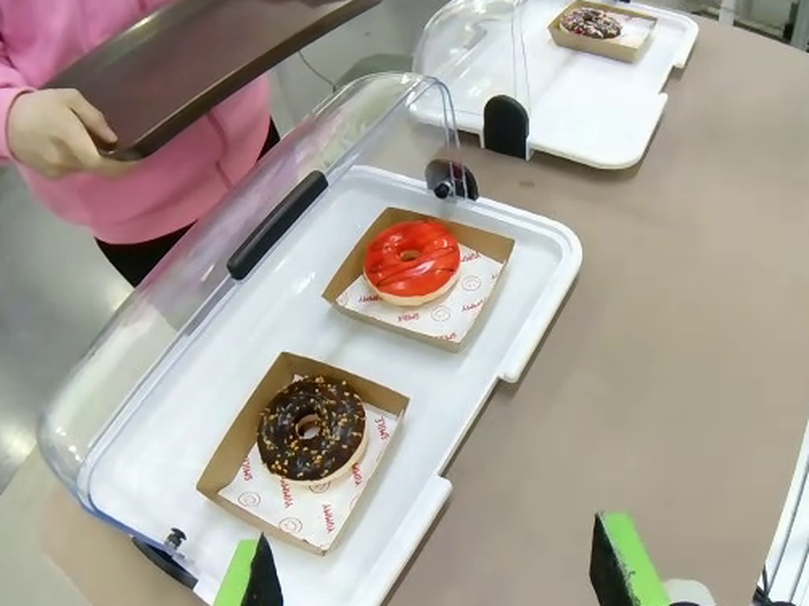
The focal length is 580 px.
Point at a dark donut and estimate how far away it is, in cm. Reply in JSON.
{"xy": [316, 401], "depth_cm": 47.1}
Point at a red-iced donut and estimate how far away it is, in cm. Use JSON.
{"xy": [412, 262], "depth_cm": 53.1}
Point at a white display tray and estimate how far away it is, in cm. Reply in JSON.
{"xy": [145, 465], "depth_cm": 49.6}
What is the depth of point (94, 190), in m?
0.617
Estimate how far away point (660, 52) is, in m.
0.733
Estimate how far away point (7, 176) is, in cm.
257.6
